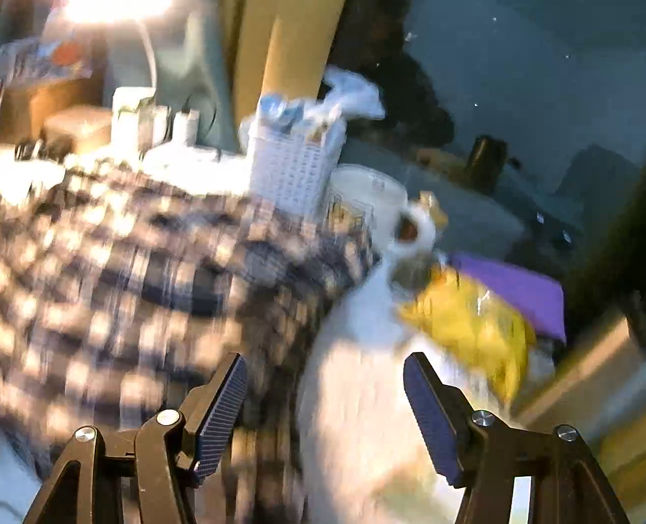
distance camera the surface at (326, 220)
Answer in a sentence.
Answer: The surface at (326, 220) is at a depth of 14.4 inches.
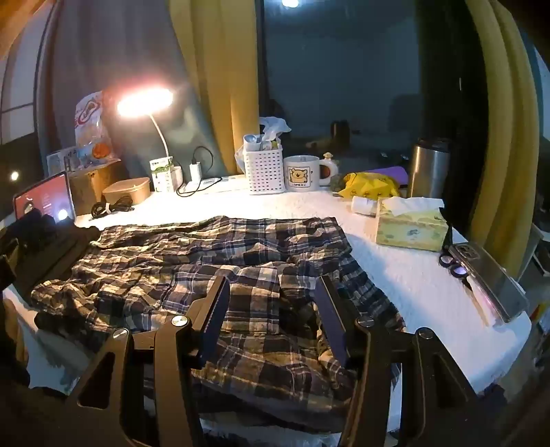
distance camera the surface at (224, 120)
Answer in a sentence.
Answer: The surface at (224, 120) is at a depth of 21.2 inches.
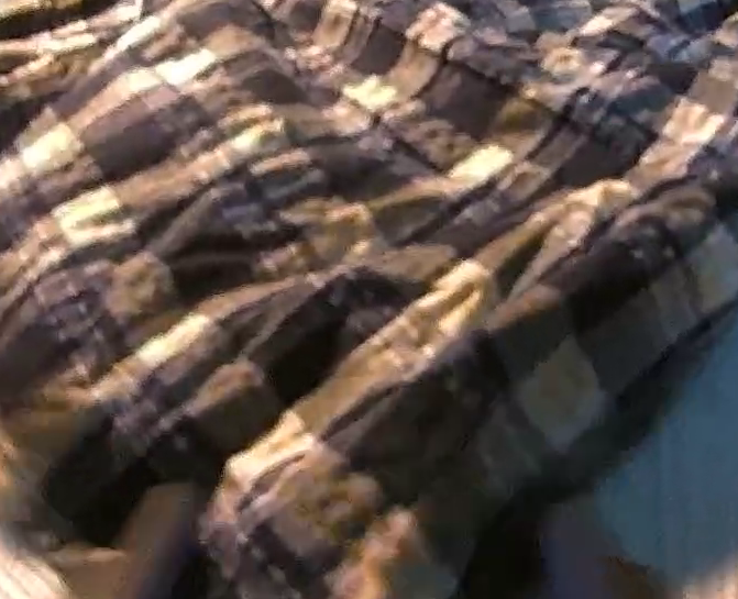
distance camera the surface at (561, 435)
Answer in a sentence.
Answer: The surface at (561, 435) is at a depth of 4.6 inches.
